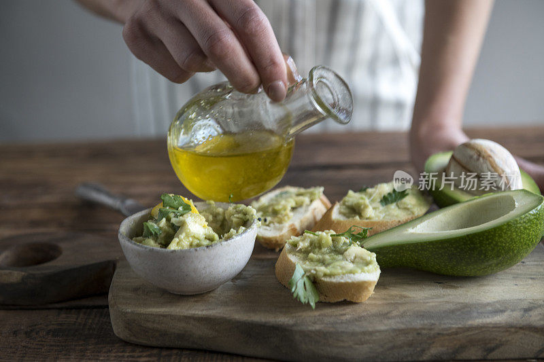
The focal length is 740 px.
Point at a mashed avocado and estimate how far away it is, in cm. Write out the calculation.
Pixel: (195, 225)
Edge pixels: (132, 238), (255, 216)
Size in the image = sqrt((255 - 132)^2 + (238 - 216)^2) = 125 px
Physical size: about 8.7 cm
Distance = focal length * physical size / size in the image = 740 * 8.7 / 125 = 51.5 cm
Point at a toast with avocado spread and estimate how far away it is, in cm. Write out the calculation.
Pixel: (375, 209)
Edge pixels: (315, 224), (430, 198)
Size in the image = sqrt((430 - 315)^2 + (224 - 198)^2) = 118 px
Physical size: about 9.8 cm
Distance = focal length * physical size / size in the image = 740 * 9.8 / 118 = 61.5 cm
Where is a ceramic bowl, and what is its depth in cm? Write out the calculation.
Pixel: (188, 259)
Edge pixels: (124, 254), (247, 261)
Size in the image = sqrt((247 - 124)^2 + (261 - 254)^2) = 123 px
Physical size: about 8.4 cm
Distance = focal length * physical size / size in the image = 740 * 8.4 / 123 = 50.5 cm
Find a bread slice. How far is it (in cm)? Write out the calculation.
Pixel: (346, 224)
Edge pixels: (316, 223), (422, 214)
Size in the image = sqrt((422 - 316)^2 + (223 - 214)^2) = 106 px
Physical size: about 8.6 cm
Distance = focal length * physical size / size in the image = 740 * 8.6 / 106 = 60.0 cm
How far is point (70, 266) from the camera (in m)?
0.567
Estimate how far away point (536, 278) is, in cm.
54.4
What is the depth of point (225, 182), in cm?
58.0
